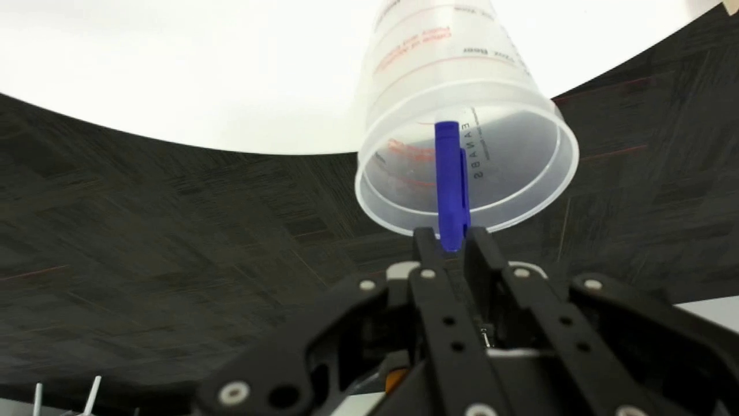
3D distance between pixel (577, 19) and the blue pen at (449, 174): 0.12 metres
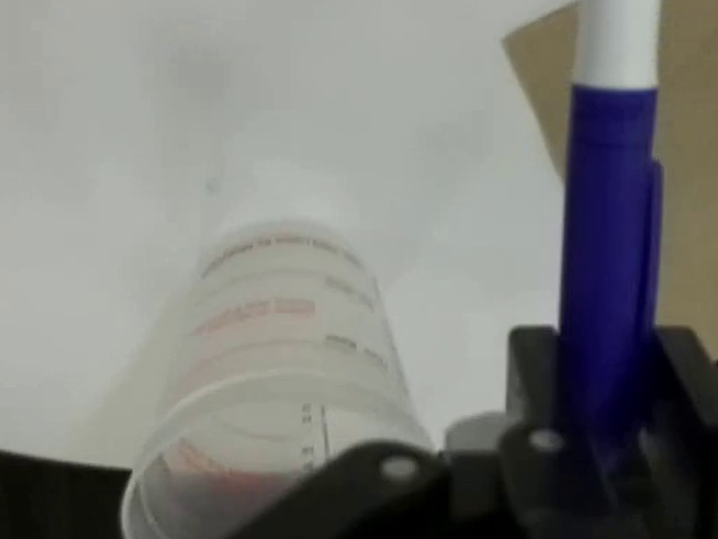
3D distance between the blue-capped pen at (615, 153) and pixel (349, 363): 0.16 metres
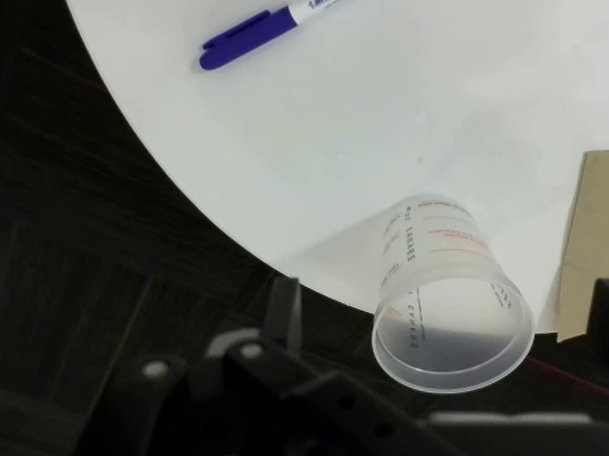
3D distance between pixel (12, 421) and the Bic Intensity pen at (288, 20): 1.90 metres
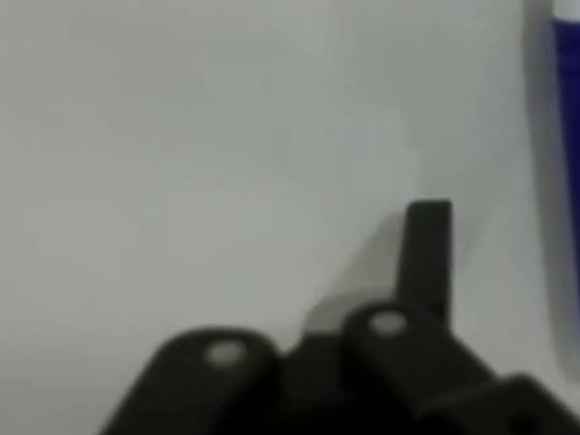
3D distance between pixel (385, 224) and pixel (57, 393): 0.07 metres
